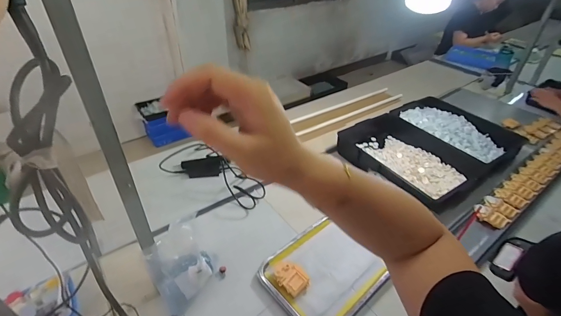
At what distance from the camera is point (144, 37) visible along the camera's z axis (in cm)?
233.8

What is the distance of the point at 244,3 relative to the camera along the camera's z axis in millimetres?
2586

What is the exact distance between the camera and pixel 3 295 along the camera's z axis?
0.726 meters

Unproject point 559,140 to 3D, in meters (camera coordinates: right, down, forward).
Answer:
(1.318, -0.082, 1.417)

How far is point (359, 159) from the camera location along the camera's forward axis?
4.053ft

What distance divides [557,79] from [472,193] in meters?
1.379

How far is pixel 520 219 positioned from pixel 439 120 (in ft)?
1.826

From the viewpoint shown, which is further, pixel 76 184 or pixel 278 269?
pixel 278 269

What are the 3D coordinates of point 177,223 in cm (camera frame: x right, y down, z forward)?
(-27.9, 17.6, 81.1)

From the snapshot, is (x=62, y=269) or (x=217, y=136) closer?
(x=217, y=136)

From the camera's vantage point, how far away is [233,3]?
253.1 cm

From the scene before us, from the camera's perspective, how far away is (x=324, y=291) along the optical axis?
33.72 inches

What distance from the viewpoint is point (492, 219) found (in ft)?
3.315

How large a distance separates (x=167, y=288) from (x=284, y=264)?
0.303 meters

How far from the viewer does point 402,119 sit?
143.2 centimetres

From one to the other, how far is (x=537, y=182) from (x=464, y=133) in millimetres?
339

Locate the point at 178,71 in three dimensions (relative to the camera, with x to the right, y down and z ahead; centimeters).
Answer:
(-82.9, -70.3, 242.7)

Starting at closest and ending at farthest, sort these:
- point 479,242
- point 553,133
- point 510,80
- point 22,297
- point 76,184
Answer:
point 76,184 < point 22,297 < point 479,242 < point 553,133 < point 510,80

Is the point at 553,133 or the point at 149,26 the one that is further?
the point at 149,26

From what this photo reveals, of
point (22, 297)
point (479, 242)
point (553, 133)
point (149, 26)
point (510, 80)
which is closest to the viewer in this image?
point (22, 297)

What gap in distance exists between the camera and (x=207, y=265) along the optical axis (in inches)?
31.16

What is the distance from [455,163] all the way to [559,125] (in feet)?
2.421

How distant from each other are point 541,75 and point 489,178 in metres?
1.308
